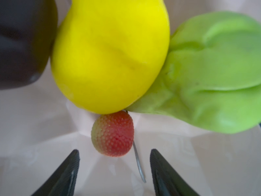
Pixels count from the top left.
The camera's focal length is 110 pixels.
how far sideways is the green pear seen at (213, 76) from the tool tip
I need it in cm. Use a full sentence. The lateral move that lines the hand up with the green pear seen at (213, 76) is 4 cm right.
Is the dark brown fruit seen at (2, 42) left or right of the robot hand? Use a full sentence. Measured against the claw, the dark brown fruit seen at (2, 42) lies left.
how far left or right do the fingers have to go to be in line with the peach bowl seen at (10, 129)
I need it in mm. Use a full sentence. Centering the tool tip on the peach bowl seen at (10, 129) calls for a sideways translation of 80 mm left.
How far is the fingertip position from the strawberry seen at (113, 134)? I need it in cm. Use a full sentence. Measured from the fingertips, the strawberry seen at (113, 134) is 3 cm away.
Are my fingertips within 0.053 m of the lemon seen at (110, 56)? no
